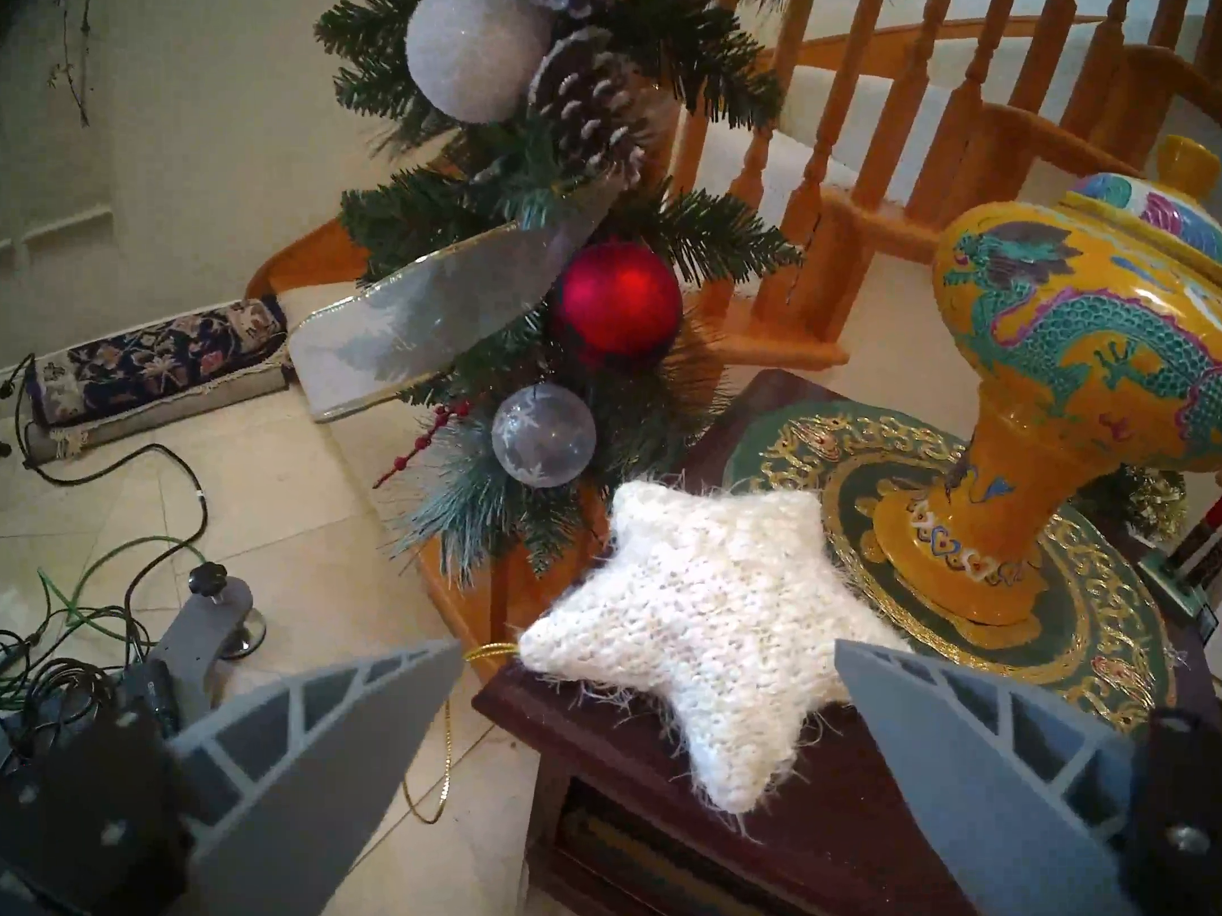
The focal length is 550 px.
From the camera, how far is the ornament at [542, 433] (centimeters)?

The range from the camera to the ornament at [542, 433] is 39.4 centimeters.

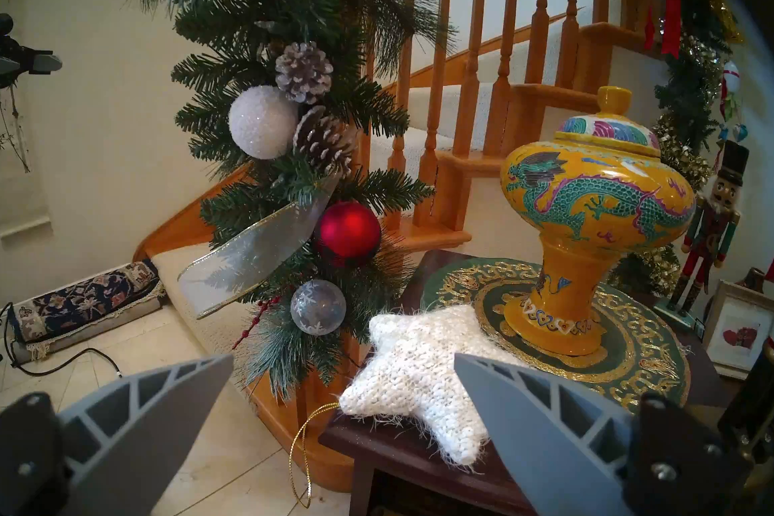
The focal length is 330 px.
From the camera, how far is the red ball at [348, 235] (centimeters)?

The range from the camera to the red ball at [348, 235] is 35.9 centimeters.

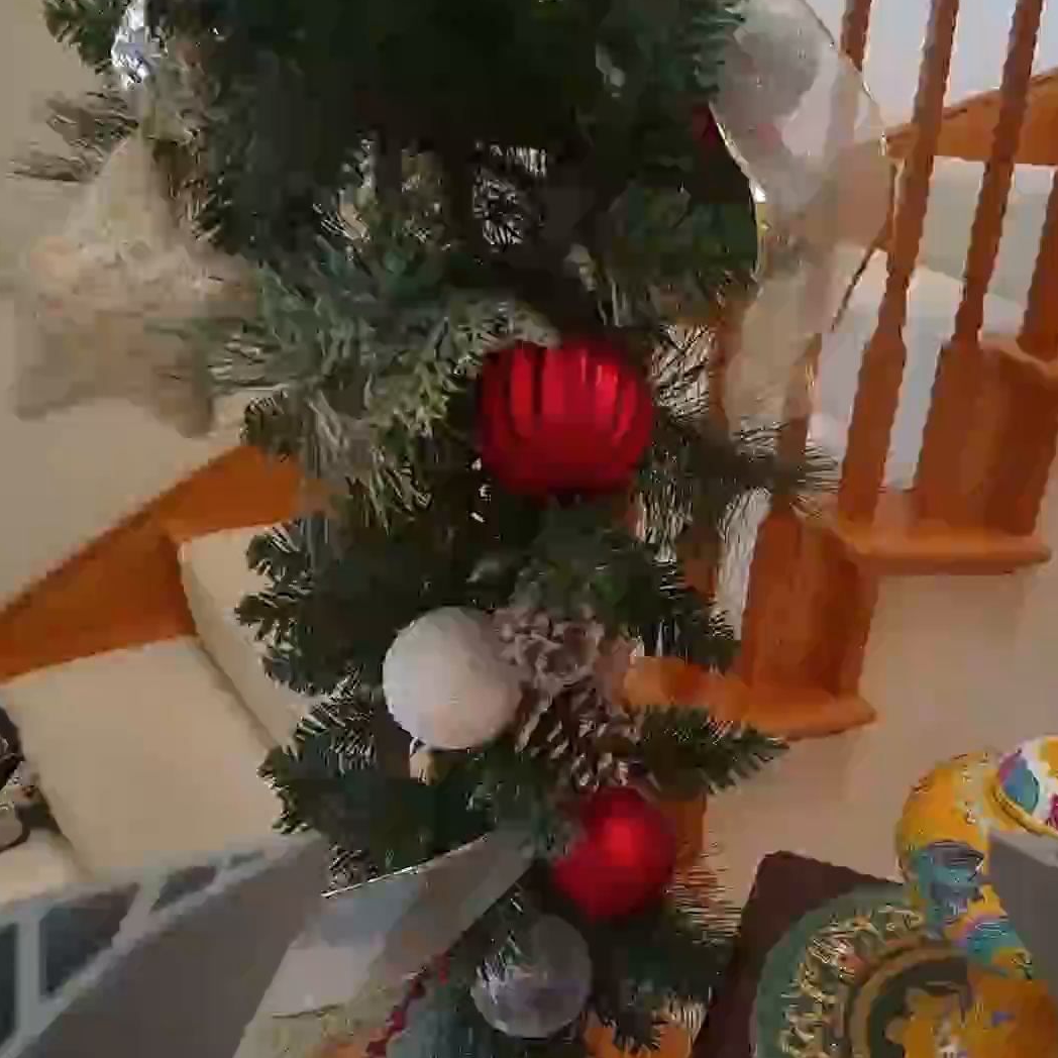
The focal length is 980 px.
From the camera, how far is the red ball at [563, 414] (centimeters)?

The range from the camera to the red ball at [563, 414] is 39.4 centimeters.

